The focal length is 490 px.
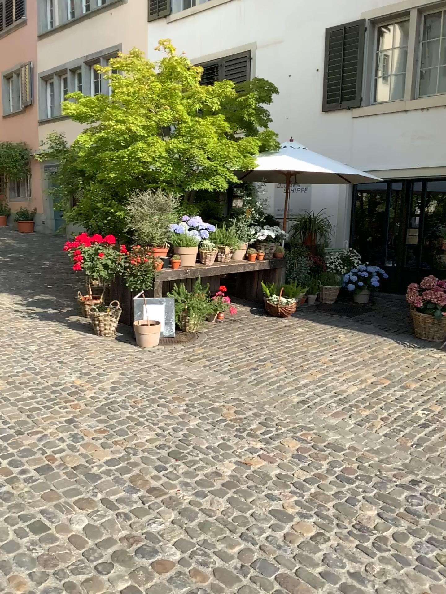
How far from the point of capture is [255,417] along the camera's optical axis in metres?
3.58

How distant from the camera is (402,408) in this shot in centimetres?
396

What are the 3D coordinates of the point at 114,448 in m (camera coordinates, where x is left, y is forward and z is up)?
(0.66, 2.97, -0.92)

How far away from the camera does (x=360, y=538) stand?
230 centimetres

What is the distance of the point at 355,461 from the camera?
302cm

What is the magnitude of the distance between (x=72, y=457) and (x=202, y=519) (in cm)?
92

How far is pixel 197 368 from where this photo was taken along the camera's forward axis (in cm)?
458

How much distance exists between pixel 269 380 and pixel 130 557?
2497 mm

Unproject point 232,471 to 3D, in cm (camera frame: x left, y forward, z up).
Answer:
(-5, 281, -100)

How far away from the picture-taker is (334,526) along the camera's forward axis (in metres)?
2.37

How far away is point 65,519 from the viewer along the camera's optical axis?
2291mm

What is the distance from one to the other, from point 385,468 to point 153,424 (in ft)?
4.92

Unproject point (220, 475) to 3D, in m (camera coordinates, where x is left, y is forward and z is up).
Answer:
(0.02, 2.76, -1.01)

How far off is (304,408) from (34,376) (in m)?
2.21

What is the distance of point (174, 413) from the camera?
3547 millimetres

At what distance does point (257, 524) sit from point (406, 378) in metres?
2.89

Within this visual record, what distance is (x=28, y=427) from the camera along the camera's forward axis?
318 centimetres
